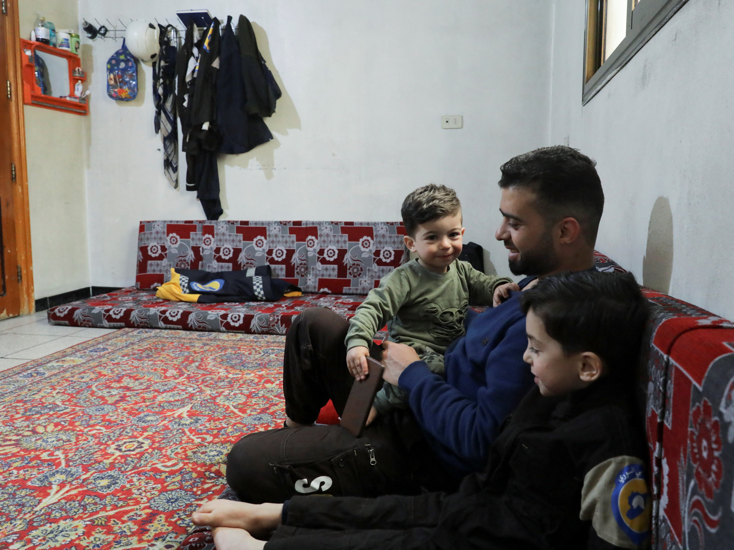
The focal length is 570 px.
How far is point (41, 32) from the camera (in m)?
3.98
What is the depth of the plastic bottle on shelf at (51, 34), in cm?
405.1
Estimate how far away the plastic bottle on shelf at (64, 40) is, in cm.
415.6
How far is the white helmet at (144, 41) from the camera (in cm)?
409.4
